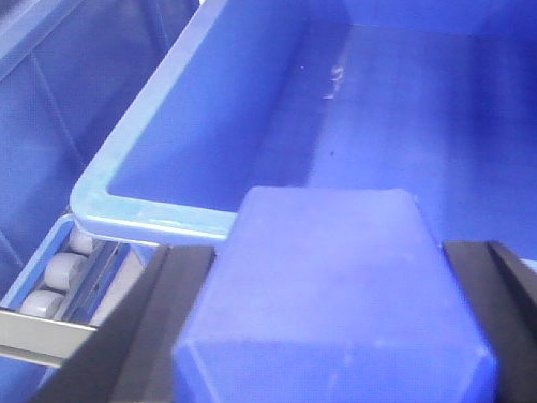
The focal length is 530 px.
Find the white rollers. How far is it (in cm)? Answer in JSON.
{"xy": [55, 269], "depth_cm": 44.0}
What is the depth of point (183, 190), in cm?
37.0
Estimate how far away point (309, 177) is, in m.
0.497
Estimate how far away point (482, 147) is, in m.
0.526
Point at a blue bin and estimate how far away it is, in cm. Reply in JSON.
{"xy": [147, 207], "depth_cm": 27.2}
